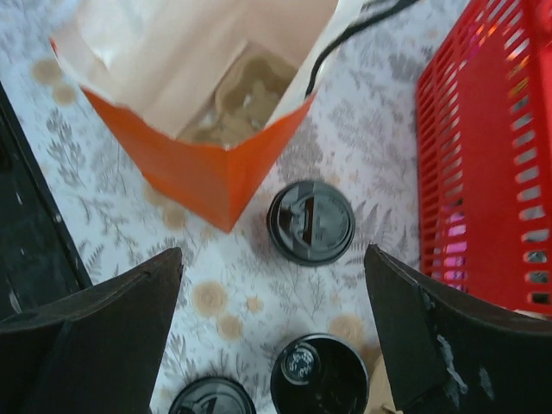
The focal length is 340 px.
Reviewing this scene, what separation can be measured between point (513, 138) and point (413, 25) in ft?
1.115

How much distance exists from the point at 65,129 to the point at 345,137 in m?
0.364

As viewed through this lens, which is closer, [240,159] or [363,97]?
[240,159]

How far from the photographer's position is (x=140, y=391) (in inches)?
4.10

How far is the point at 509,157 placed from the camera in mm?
285

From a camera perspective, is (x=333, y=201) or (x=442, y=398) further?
(x=333, y=201)

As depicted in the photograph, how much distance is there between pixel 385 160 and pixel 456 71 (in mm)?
138

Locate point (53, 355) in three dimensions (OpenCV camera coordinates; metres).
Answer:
(-0.043, 0.028, 0.064)

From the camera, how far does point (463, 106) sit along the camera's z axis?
1.188 ft

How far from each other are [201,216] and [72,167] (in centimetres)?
17.1

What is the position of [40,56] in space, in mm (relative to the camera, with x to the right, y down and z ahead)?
(-307, -201, 436)

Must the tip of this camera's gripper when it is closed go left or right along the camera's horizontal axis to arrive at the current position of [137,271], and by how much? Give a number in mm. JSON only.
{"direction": "left", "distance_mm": 44}

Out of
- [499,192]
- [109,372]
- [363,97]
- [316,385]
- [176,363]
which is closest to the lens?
[109,372]

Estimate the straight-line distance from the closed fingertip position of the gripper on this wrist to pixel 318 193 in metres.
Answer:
0.202

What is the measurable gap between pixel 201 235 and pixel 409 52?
16.40 inches

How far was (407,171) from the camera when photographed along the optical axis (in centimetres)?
47.3

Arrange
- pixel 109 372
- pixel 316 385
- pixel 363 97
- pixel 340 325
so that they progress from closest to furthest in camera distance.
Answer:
pixel 109 372 < pixel 316 385 < pixel 340 325 < pixel 363 97

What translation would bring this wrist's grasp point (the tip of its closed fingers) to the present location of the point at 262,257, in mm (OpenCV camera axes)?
(-16, 39, 272)

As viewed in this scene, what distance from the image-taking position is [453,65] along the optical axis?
1.288 feet

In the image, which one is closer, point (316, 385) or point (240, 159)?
point (240, 159)

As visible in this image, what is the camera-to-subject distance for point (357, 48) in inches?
19.88

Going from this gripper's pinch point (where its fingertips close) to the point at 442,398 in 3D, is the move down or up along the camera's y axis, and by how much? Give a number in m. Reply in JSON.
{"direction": "down", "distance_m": 0.026}

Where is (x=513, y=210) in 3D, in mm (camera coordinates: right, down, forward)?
(195, -1, 276)

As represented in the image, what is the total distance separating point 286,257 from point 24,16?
1.545ft

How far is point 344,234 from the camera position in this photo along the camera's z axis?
33.7 centimetres

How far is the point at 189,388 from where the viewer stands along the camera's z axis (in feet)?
1.180

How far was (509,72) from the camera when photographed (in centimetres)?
29.1
